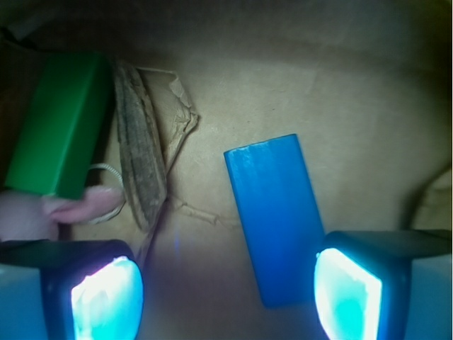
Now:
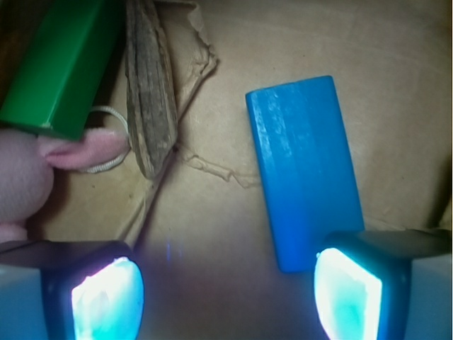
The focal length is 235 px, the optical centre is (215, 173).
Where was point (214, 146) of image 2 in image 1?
[200, 194]
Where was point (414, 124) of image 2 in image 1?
[374, 164]
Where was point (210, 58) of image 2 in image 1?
[192, 116]
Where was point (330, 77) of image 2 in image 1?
[295, 135]
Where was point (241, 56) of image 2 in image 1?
[219, 113]
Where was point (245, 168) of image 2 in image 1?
[229, 212]
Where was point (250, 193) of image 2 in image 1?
[234, 233]
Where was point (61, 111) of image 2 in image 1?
[63, 179]
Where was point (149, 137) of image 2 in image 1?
[143, 196]
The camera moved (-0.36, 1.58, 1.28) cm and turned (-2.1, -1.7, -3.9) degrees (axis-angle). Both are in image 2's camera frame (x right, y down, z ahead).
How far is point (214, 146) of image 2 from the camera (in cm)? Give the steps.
In image 1: (200, 194)
Lens distortion: small
With the camera's turn undone = (200, 194) rotated by (2.1, 1.7, 3.9) degrees = (206, 184)
Parallax in y = 184 - 146 = 38 px
Pixels from centre = 184 - 173 = 11 px
Depth = (focal length * move down - pixels from centre * move ahead) / parallax = (235 * 1.58 - 11 * 1.28) / 38 = (371.3 - 14.08) / 38 = 357.22 / 38 = 9.4 cm
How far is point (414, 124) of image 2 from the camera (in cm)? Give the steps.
In image 1: (374, 164)
Lens distortion: too large to triangulate
Depth by eye ≈ 8.1 cm
